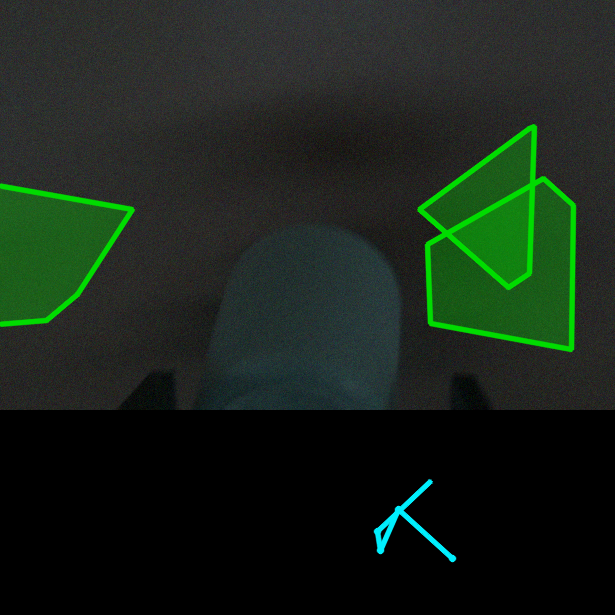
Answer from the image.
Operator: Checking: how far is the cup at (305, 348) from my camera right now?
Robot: 129 mm.
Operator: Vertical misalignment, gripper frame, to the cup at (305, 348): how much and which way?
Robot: Up by 27 mm.
